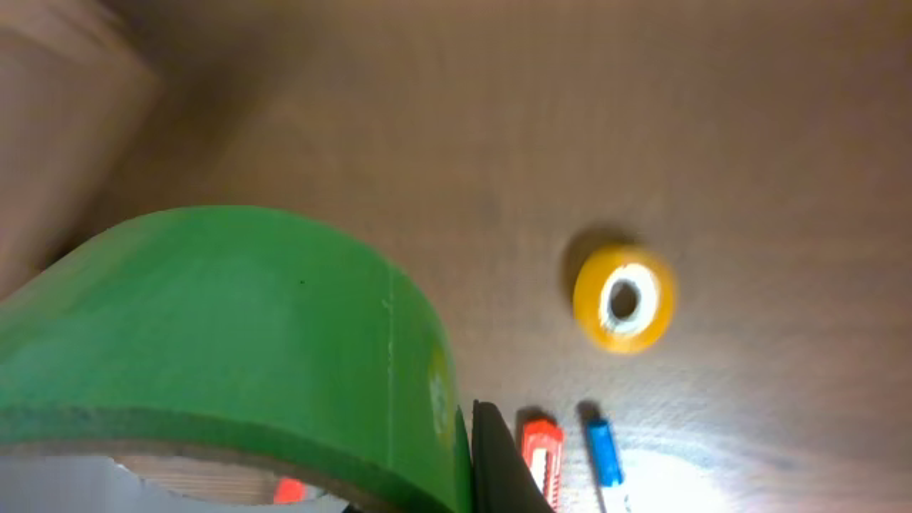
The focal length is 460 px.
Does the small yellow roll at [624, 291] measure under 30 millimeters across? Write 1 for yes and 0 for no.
0
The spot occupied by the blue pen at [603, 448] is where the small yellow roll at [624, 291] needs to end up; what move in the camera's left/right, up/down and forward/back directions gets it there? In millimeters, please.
13 millimeters to the left, 92 millimeters down and 1 millimeter back.
